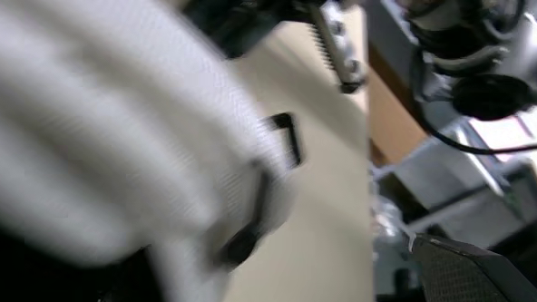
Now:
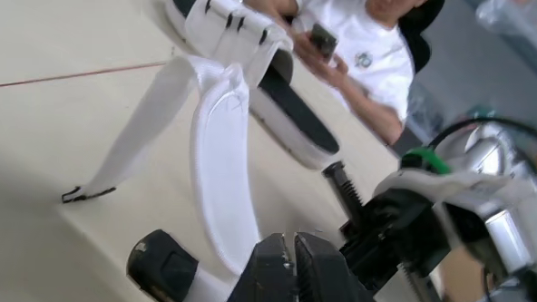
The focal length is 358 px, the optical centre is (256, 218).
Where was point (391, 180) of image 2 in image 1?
out of view
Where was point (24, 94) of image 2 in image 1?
out of view
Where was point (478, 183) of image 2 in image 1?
out of view
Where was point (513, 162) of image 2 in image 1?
out of view
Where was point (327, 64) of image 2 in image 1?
out of view
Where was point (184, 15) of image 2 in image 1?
out of view
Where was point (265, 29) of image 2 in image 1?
out of view
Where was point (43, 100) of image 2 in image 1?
out of view
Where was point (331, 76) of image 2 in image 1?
out of view
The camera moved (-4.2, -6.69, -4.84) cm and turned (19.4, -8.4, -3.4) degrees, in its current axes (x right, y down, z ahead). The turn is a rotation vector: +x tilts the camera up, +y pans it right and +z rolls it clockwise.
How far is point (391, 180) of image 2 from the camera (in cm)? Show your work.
Same point in image 1: out of view, so can't triangulate
Depth ≈ 24.4 cm
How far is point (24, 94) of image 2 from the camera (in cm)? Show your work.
Same point in image 1: out of view, so can't triangulate
Depth ≈ 20.6 cm
